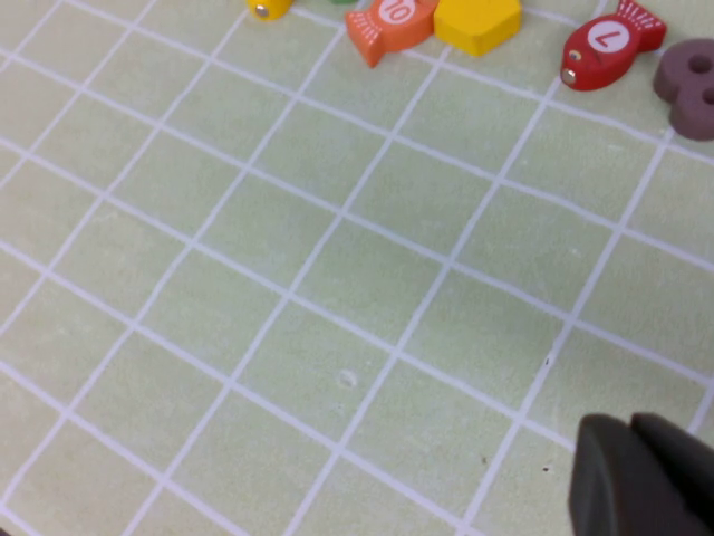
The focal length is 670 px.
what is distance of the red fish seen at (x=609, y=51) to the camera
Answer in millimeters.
Depth: 262 millimeters.
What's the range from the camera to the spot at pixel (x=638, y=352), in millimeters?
It's 228 millimeters away.
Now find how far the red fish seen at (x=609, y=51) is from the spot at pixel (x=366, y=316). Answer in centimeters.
About 13.9 centimeters, straight-line.
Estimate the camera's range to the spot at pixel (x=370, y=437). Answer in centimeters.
Looks like 23.1 centimeters.
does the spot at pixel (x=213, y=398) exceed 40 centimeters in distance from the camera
nope
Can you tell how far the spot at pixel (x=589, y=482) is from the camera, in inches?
Depth: 4.1 inches.
